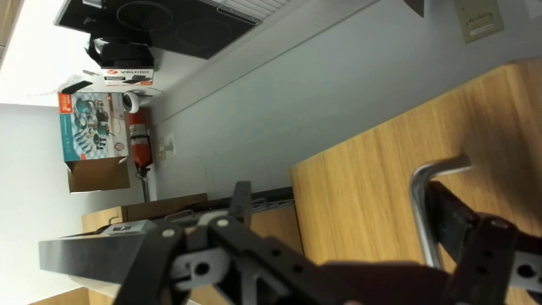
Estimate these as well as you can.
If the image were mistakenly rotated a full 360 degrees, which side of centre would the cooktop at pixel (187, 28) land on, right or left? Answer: left
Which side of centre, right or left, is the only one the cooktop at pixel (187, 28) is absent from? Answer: right
